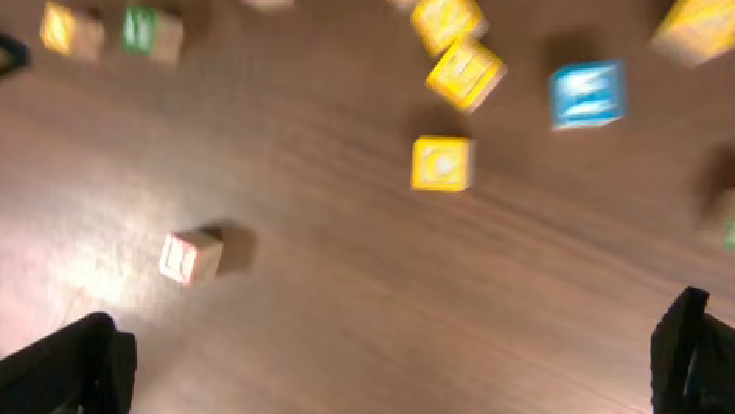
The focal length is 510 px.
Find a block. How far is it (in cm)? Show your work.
Location: (470, 70)
Edge pixels: (447, 98), (487, 48)
Size in pixels = √((487 - 447)² + (98 - 48)²) = 64 px
Real size ≈ 3.7 cm
Distance from the camera = focal length × real size / size in pixels = 510 × 3.7 / 64 = 29.5 cm
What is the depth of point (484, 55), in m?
0.291
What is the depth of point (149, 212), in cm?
41.7
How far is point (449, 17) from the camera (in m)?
0.300
